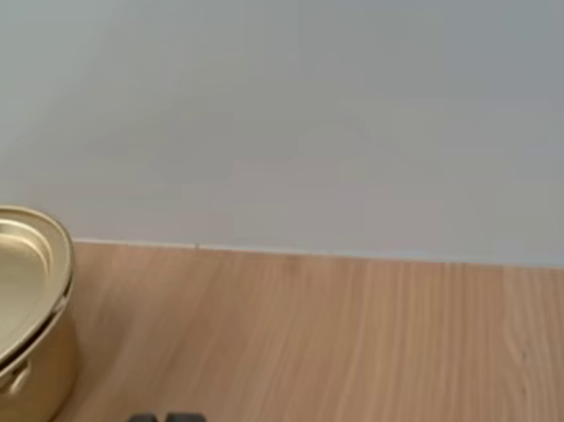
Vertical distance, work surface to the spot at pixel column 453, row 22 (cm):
14.9
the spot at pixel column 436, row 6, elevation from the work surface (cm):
15.8
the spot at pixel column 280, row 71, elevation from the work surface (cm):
12.8
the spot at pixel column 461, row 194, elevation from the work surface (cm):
5.0
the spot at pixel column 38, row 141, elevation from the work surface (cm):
8.6
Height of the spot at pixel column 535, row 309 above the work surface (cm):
0.0
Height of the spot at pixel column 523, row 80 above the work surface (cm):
11.9
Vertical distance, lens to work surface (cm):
26.8
